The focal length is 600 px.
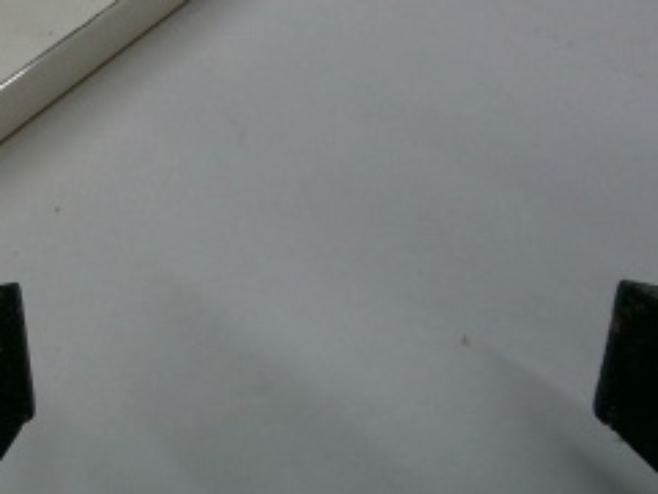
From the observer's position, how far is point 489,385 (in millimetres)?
117

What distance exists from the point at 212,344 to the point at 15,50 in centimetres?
12.0

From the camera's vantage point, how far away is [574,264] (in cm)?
13.1

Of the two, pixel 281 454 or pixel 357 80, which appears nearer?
pixel 281 454

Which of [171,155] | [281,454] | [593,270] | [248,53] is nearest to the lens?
[281,454]

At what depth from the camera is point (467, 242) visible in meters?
0.135

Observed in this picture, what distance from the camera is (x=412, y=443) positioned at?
0.365 feet

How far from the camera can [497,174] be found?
0.145 metres

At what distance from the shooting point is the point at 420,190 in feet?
0.470

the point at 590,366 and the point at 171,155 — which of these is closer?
the point at 590,366

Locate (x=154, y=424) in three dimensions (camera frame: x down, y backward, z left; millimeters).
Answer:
(35, -114, 34)

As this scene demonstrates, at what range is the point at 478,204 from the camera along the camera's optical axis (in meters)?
0.140

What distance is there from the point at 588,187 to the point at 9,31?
173 mm

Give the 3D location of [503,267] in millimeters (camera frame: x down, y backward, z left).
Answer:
(4, -131, -36)

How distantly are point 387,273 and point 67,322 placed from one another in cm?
7.2

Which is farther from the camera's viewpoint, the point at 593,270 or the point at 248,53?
the point at 248,53

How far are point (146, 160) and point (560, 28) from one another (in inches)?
4.64

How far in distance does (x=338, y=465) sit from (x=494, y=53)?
4.61 inches

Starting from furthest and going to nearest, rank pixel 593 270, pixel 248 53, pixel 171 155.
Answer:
pixel 248 53
pixel 171 155
pixel 593 270

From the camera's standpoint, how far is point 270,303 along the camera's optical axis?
0.128 meters

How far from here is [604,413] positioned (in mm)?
98

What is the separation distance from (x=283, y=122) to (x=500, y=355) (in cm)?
8.0

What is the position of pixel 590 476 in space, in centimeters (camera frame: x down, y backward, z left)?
(4.0, -10.8, -4.5)
